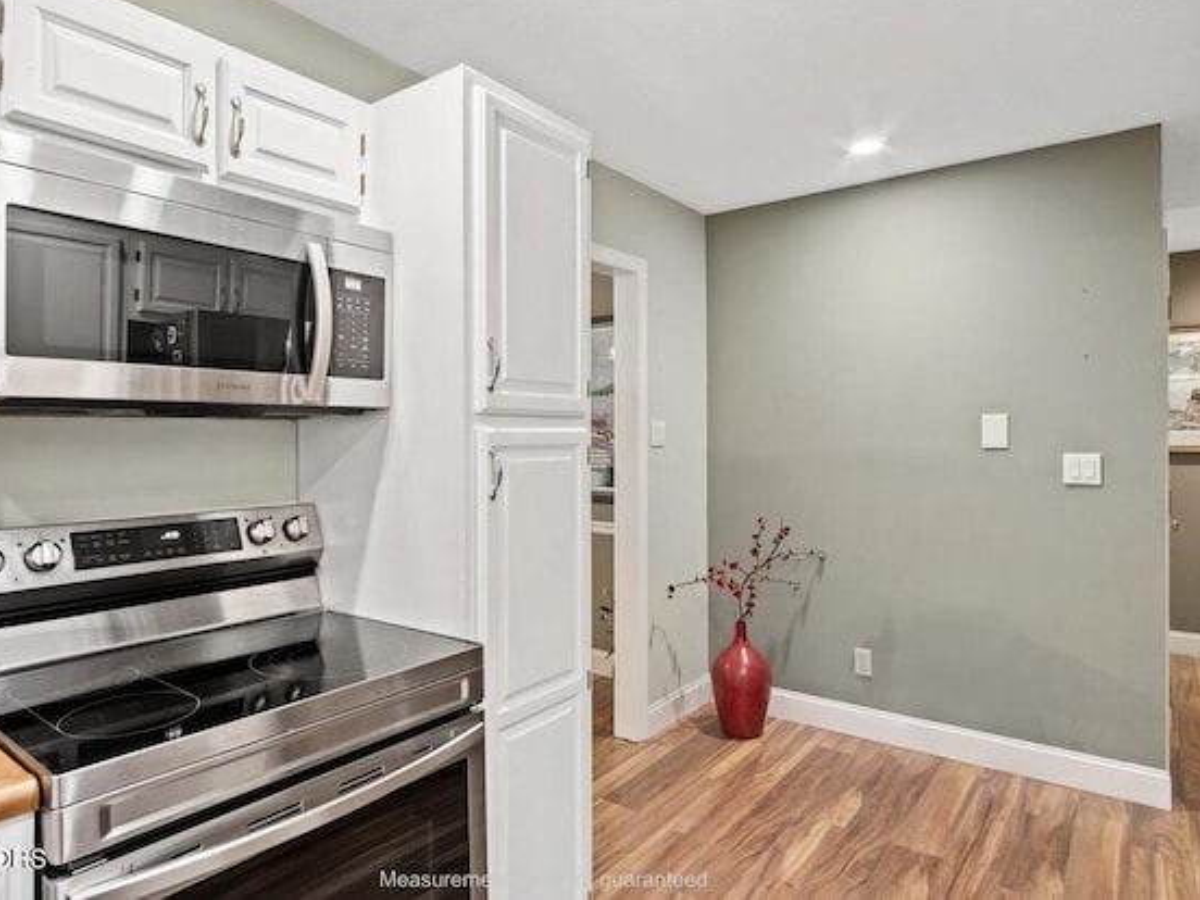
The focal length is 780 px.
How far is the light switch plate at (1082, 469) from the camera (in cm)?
291.0
